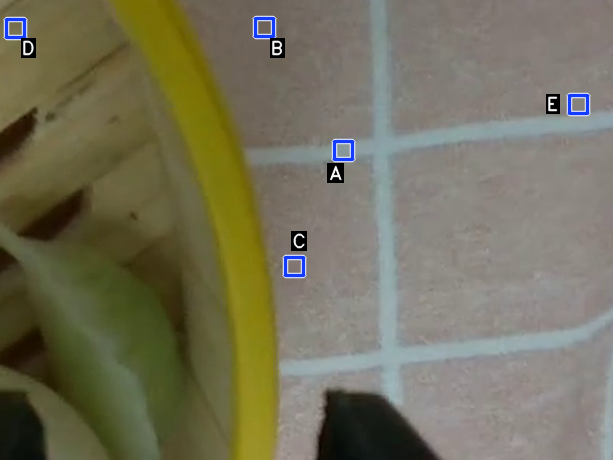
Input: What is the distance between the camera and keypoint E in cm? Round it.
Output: Keypoint E appears at a camera distance of 24cm.
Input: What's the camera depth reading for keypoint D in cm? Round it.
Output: Keypoint D is at a depth of 18cm.
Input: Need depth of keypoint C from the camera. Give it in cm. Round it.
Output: Looking through the camera, keypoint C is about 23cm away.
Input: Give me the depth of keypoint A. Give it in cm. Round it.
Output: In camera coordinates, keypoint A has a depth of 23cm.
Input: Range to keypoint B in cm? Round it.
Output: Keypoint B lies at roughly 21cm from the camera.
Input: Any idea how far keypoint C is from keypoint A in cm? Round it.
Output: A straight line from keypoint C to keypoint A would be 2cm long.
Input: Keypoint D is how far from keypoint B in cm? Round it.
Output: The direct distance between keypoint B and keypoint D works out to 5cm.
